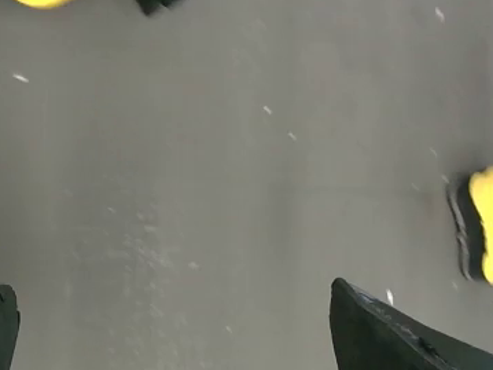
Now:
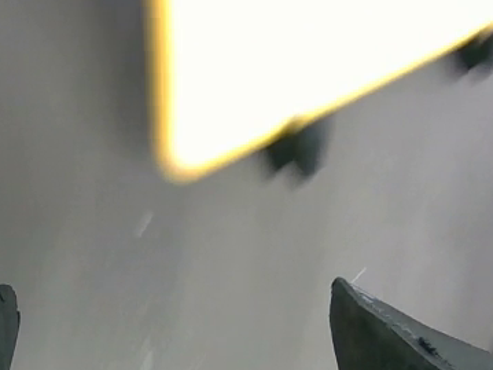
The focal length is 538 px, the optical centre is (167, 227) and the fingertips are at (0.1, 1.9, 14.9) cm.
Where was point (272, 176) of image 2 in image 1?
[142, 7]
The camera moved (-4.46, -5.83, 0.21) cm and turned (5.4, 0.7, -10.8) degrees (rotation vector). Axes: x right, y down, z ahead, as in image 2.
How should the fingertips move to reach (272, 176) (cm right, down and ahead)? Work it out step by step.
In image 1: (142, 7)
Lens distortion: small
With the camera's turn undone = (142, 7) rotated by (-5.4, -0.7, 10.8) degrees = (172, 62)
Parallax in y = 62 - 176 = -114 px
Pixels from centre = 62 - 227 = -165 px
Depth = (focal length * move down - pixels from centre * move ahead) / parallax = (538 * (-5.83) - (-165) * 0.21) / (-114) = (-3136.54 - (-34.65)) / (-114) = -3101.89 / (-114) = 27.2 cm
Right of the camera = (x - centre x) * depth / focal length = (272 - 167) * 27.2 / 538 = 5.3 cm
Down from the camera = (y - centre y) * depth / focal length = (176 - 227) * 27.2 / 538 = -2.6 cm
From the fingertips = (right, down, depth) - fingertips = (5.3, -2.6, 27.2) - (0.1, 1.9, 14.9) = (5.2, -4.5, 12.3) cm
Would closing now pinch that exact spot? no
